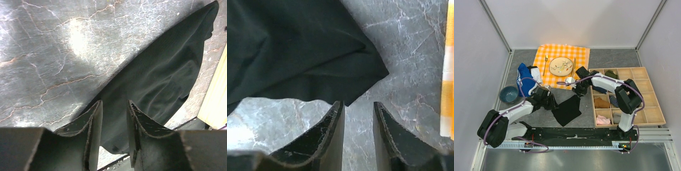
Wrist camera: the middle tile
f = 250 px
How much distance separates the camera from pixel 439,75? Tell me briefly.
6.4 in from the camera.
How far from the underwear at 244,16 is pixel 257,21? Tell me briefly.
It comes to 0.4 in.
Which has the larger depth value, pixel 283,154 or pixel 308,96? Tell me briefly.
Pixel 308,96, it's more distant.
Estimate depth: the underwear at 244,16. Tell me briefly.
It's about 6.6 in away.
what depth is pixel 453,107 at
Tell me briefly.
Its depth is about 6.1 in.
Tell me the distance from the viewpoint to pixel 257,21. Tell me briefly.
The camera is 6.5 in from pixel 257,21.
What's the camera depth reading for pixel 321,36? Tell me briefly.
I'd say 6.0 in.
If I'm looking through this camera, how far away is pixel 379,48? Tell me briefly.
The camera is 6.4 in from pixel 379,48.
